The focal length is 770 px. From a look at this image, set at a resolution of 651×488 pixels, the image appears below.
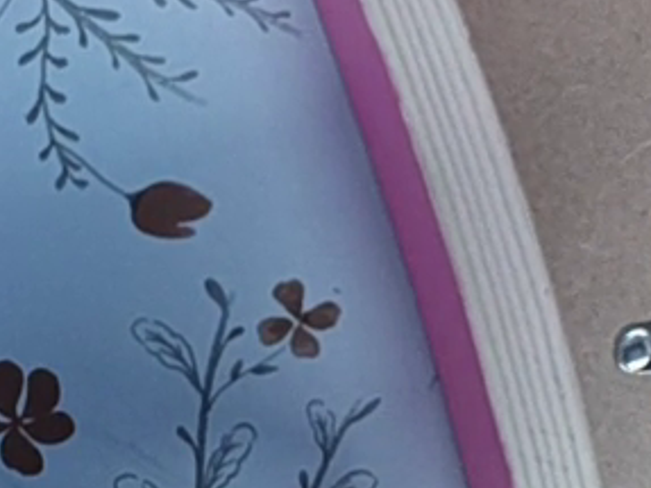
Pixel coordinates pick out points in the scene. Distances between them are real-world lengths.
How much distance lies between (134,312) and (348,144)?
43mm

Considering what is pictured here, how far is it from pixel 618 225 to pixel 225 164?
2.52 inches

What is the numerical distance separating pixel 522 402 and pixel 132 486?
6.0cm

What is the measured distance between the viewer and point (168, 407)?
0.376 ft

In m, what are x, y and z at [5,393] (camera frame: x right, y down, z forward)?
(-0.048, 0.023, 0.109)

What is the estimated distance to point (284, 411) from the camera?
0.119 meters

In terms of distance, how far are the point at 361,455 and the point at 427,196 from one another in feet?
0.141

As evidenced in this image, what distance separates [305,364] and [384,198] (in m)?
0.029

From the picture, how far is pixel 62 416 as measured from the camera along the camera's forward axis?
0.111 m

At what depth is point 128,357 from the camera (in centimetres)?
11.4

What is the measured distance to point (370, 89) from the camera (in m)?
0.115

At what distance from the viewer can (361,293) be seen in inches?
4.82

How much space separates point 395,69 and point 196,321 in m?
0.048

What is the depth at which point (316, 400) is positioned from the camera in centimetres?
12.0

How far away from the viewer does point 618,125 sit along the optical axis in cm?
12.2

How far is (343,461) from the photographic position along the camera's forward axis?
120 millimetres

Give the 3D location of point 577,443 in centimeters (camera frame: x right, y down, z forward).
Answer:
(3.8, 3.0, 11.0)

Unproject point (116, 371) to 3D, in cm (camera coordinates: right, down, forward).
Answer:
(-3.1, 1.9, 11.3)
